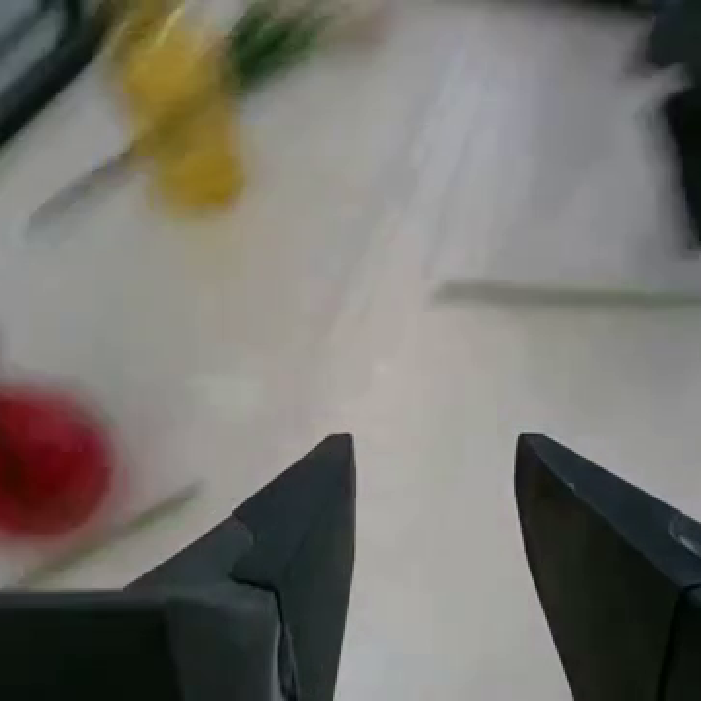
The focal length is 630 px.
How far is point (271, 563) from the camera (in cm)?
6.4
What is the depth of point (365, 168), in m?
0.43
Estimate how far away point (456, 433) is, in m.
0.32
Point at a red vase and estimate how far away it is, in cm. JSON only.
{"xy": [24, 458], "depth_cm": 25.3}
